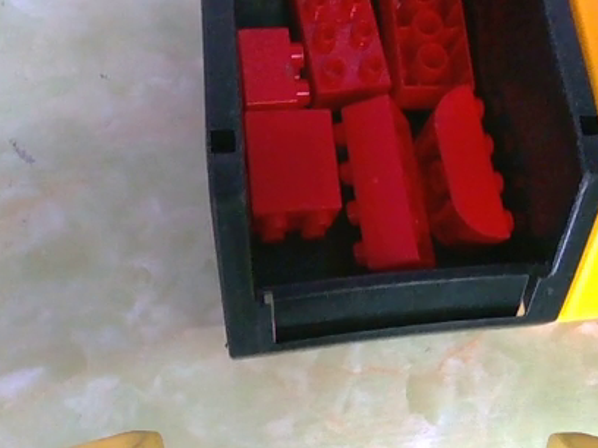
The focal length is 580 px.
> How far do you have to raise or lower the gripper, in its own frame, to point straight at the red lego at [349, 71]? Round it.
2 centimetres up
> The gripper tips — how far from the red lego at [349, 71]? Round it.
roughly 16 centimetres
